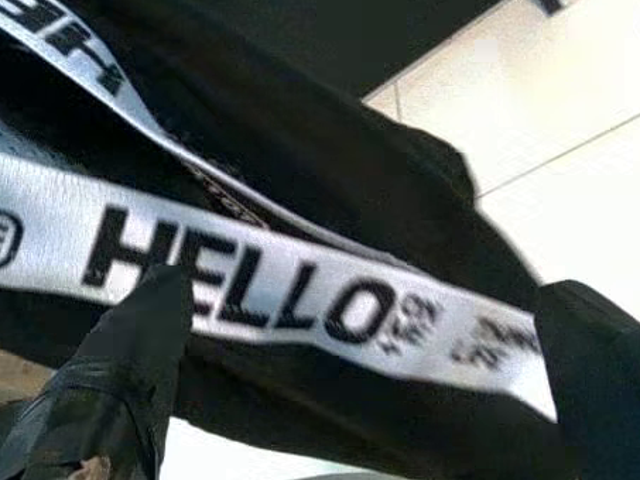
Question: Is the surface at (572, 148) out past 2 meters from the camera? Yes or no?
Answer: no

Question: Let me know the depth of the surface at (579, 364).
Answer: 0.090 meters

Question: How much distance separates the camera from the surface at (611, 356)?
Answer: 0.081 meters

